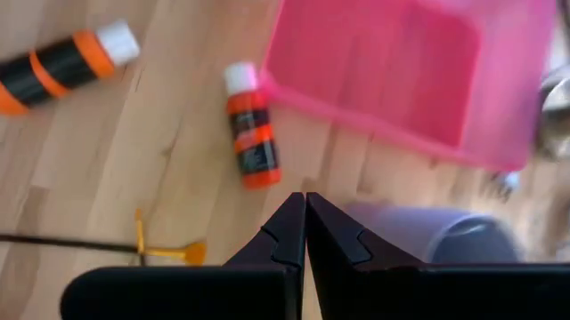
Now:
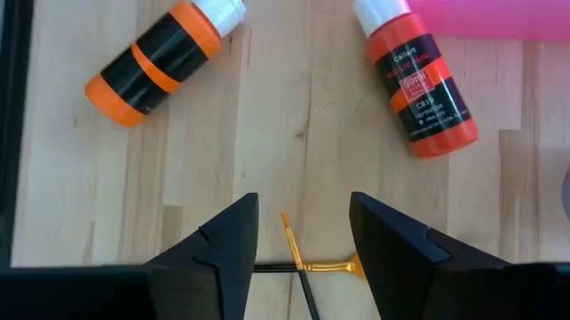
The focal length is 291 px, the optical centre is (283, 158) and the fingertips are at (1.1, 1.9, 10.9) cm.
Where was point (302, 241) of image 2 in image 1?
[149, 232]
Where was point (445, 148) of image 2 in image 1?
[260, 184]
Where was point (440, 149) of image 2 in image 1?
[257, 184]
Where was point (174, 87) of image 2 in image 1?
[61, 93]
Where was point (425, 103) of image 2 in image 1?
[252, 151]
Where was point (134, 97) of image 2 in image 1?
[22, 95]
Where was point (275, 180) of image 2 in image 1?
[138, 183]
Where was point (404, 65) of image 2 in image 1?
[244, 123]
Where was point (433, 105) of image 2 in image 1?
[256, 154]
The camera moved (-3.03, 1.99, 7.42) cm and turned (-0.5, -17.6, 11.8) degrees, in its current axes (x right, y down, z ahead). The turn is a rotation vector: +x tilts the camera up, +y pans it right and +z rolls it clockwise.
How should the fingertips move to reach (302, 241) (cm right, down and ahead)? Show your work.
Same point in image 1: (149, 232)
Lens distortion: small
With the camera's turn undone = (149, 232) rotated by (0.5, 17.6, -11.8) degrees = (262, 239)
Parallax in x = 262 - 302 = -40 px
Pixels from centre = 262 - 283 = -21 px
Depth = (focal length × move right - pixels from centre × move ahead) / parallax = (291 × (-3.03) - (-21) × 7.42) / (-40) = (-881.73 - (-155.82)) / (-40) = -725.91 / (-40) = 18.1 cm
Right of the camera = (x - centre x) × depth / focal length = (302 - 283) × 18.1 / 291 = 1.2 cm
Down from the camera = (y - centre y) × depth / focal length = (241 - 158) × 18.1 / 291 = 5.2 cm
Offset = (right, down, depth) - fingertips = (1.2, 5.2, 18.1) - (1.1, 1.9, 10.9) = (0.1, 3.3, 7.2) cm
Between the fingers? no
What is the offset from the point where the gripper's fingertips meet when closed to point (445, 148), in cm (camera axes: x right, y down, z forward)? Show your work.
Same point in image 1: (260, 184)
Lens distortion: small
With the camera's turn undone = (260, 184) rotated by (0.5, 17.6, -11.8) degrees = (356, 177)
Parallax in x = 356 - 445 = -89 px
Pixels from centre = 356 - 283 = 73 px
Depth = (focal length × move right - pixels from centre × move ahead) / parallax = (291 × (-3.03) - 73 × 7.42) / (-89) = (-881.73 - 541.66) / (-89) = -1423.39 / (-89) = 16.0 cm
Right of the camera = (x - centre x) × depth / focal length = (445 - 283) × 16.0 / 291 = 8.9 cm
Down from the camera = (y - centre y) × depth / focal length = (148 - 158) × 16.0 / 291 = -0.5 cm
Offset = (right, down, depth) - fingertips = (8.9, -0.5, 16.0) - (1.1, 1.9, 10.9) = (7.8, -2.4, 5.1) cm
Between the fingers? no
